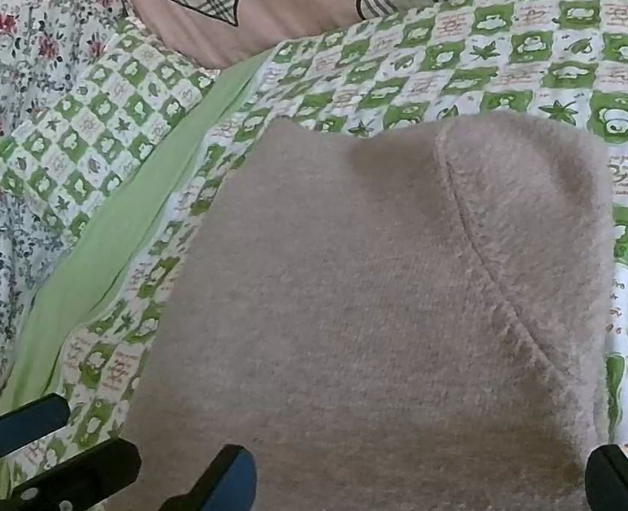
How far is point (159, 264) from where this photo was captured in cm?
42.9

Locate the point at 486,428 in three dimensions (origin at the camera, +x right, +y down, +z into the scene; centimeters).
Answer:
(5.4, 5.4, 13.0)

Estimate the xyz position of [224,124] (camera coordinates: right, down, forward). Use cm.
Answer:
(-11.0, -15.5, 52.3)

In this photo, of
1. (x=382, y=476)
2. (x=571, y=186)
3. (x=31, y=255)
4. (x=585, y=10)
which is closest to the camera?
(x=382, y=476)

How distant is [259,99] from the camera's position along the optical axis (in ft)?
1.724

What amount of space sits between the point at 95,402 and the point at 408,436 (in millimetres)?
300

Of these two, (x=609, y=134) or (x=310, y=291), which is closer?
(x=310, y=291)

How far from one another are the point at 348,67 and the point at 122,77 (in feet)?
1.312

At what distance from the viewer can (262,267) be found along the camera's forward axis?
0.723ft

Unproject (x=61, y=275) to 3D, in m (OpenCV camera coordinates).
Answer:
(-0.348, 0.013, 0.560)

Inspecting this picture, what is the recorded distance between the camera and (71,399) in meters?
0.361

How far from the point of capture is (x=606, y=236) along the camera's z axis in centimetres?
15.8

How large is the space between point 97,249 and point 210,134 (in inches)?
7.81

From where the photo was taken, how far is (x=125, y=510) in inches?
7.28

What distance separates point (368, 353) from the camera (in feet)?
0.549

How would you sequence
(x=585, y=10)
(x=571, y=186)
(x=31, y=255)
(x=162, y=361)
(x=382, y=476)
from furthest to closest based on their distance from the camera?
(x=31, y=255) > (x=585, y=10) > (x=162, y=361) > (x=571, y=186) > (x=382, y=476)

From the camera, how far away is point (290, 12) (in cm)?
55.3

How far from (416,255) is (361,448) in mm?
84

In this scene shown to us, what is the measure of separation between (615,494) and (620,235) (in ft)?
0.571

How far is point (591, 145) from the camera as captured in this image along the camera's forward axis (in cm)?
19.4

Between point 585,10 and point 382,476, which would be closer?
point 382,476

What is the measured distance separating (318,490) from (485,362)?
2.91 inches

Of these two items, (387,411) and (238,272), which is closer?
(387,411)
